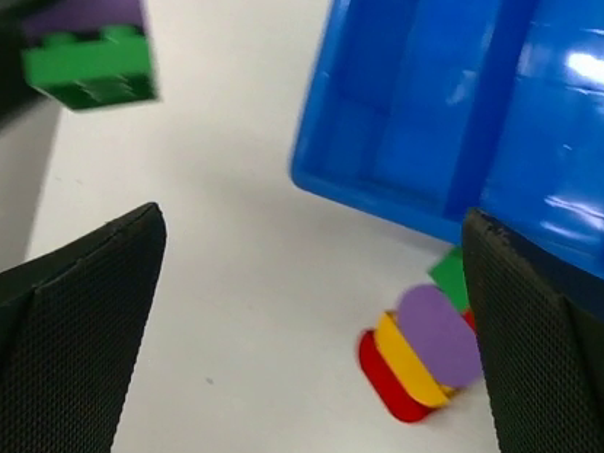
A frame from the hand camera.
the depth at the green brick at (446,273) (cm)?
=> About 33.5 cm
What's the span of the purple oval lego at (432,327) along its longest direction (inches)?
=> About 2.5 in
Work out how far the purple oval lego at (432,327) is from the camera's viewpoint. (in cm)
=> About 33.7 cm
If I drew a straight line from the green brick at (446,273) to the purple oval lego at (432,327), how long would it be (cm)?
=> About 3.3 cm
